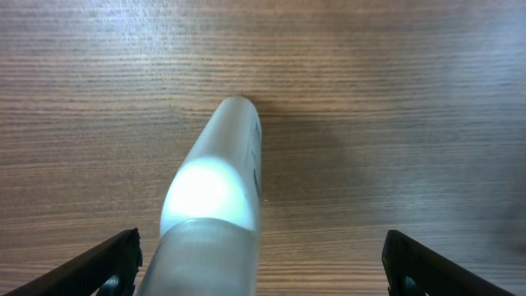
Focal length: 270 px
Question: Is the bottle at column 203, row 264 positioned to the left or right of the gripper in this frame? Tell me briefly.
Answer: Hmm, left.

